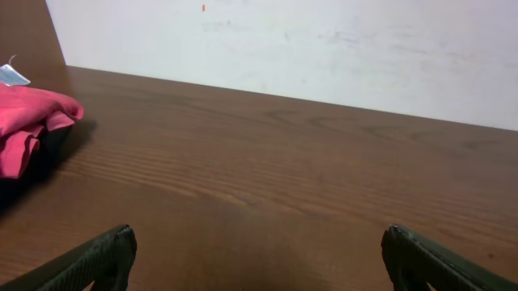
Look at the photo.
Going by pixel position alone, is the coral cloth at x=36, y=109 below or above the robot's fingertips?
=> above
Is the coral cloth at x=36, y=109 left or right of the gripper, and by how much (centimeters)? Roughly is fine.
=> 27 cm to the left
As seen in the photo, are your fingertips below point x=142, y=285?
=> no
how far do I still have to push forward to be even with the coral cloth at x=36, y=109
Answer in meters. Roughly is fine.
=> 0.23 m
